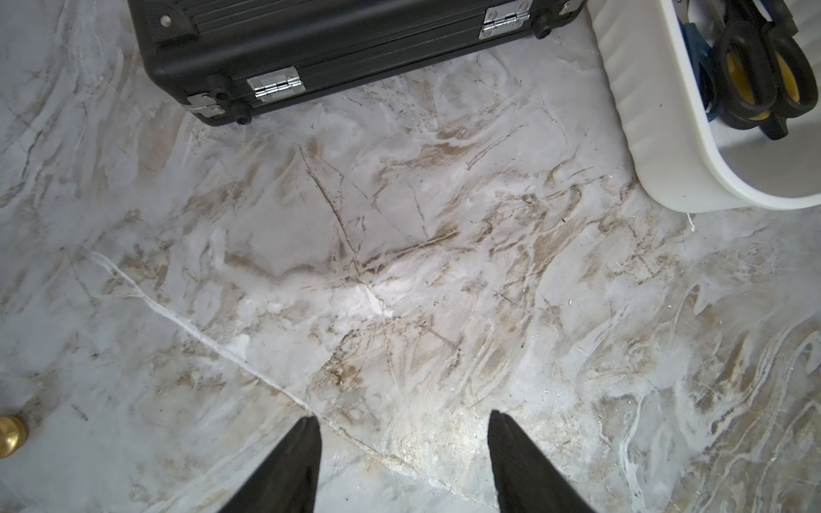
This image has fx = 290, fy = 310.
Answer right or left: where is the white storage box @ 705,166 relative to the black case @ 240,57 in the photo? Answer: right
To drag the white storage box @ 705,166 across to the black case @ 240,57, does it go up or down in the image? Answer: up
